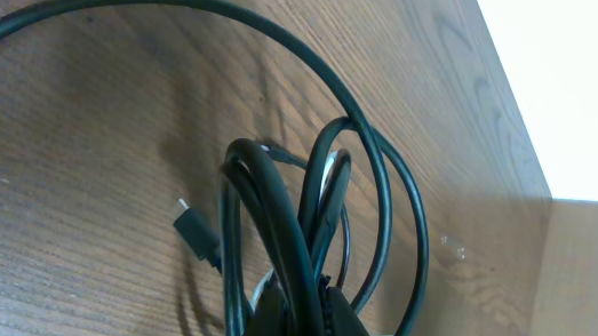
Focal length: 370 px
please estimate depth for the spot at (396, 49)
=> 14.0 in
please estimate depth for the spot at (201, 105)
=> 8.3 in
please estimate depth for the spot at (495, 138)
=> 22.4 in
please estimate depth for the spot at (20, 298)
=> 6.0 in
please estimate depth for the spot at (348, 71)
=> 11.9 in
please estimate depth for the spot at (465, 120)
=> 18.9 in
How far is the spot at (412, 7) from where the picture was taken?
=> 14.7 in
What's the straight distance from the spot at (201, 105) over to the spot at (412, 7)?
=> 10.4 in
